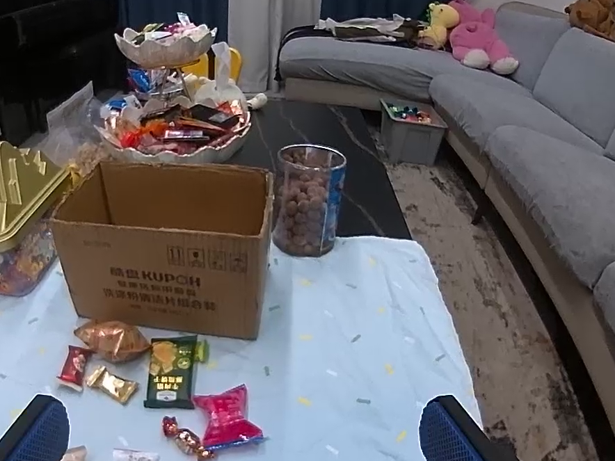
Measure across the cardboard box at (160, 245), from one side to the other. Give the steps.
Actual size ~ 20.6 cm
Edges: (153, 326), (167, 165)
Apparent size = sqrt((167 - 153)**2 + (326 - 165)**2) = 162 px
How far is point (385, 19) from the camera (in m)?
2.160
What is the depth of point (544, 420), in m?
0.815
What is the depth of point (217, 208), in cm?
56.4
